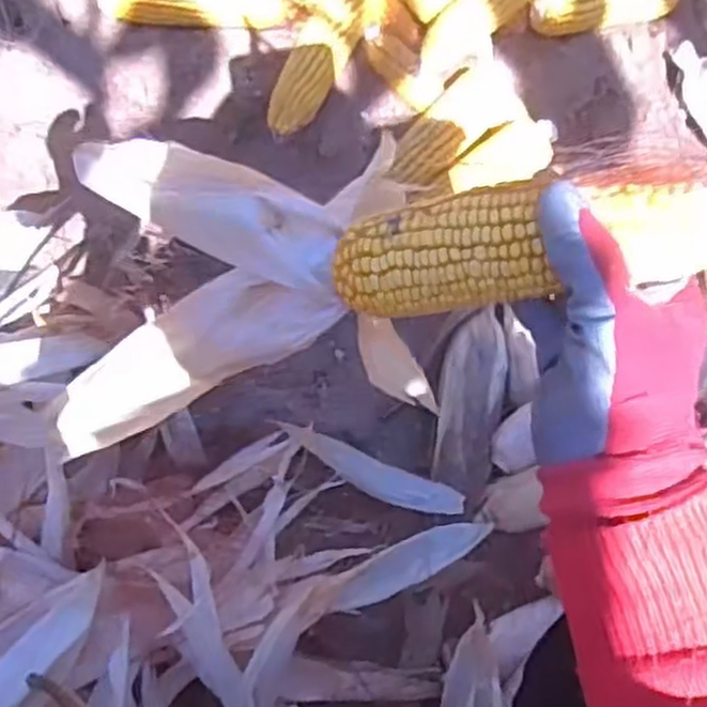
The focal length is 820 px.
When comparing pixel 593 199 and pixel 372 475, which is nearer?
pixel 593 199

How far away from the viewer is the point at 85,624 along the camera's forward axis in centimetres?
59.4

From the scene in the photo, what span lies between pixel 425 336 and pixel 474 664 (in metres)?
0.312

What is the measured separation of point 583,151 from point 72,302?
1.845 feet

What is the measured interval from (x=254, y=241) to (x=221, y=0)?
2.002 ft

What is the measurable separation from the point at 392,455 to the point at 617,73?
1.531 feet

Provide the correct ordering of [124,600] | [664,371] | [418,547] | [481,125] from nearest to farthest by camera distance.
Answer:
[664,371] < [124,600] < [418,547] < [481,125]

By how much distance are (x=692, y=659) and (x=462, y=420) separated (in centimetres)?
47.6

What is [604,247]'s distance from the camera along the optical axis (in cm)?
31.4

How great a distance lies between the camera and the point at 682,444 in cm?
31.5

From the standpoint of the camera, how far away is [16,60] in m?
0.857

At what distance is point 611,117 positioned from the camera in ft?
2.916

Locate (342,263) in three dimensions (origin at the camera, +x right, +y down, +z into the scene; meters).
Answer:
(-0.005, -0.043, 0.395)

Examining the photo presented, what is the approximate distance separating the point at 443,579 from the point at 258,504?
0.177 meters

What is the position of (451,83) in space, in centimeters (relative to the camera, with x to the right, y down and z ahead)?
(10.1, -27.5, 85.4)

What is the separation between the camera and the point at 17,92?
855 mm

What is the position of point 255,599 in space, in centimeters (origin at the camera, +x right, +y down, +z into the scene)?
(-8.0, 20.1, 65.6)

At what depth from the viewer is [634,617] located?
1.026 feet

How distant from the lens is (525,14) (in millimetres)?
878

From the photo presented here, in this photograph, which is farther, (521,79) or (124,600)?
(521,79)

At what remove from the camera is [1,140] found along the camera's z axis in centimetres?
86.1

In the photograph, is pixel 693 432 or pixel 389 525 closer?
pixel 693 432

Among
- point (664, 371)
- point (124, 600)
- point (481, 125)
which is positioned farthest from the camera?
point (481, 125)
